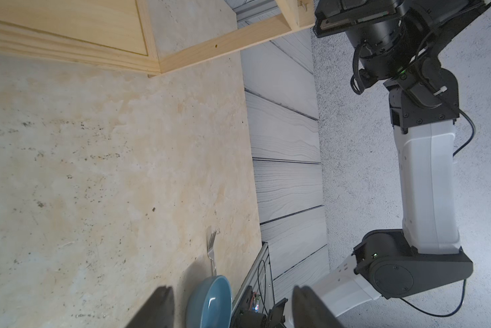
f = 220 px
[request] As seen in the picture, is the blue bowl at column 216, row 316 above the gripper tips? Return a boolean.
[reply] False.
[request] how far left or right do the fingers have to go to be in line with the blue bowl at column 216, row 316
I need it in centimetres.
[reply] 2.0 cm left.
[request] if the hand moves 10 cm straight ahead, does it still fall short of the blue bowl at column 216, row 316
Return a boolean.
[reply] true
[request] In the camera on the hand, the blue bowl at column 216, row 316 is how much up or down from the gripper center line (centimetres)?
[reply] That's 33.3 cm down, gripper frame.
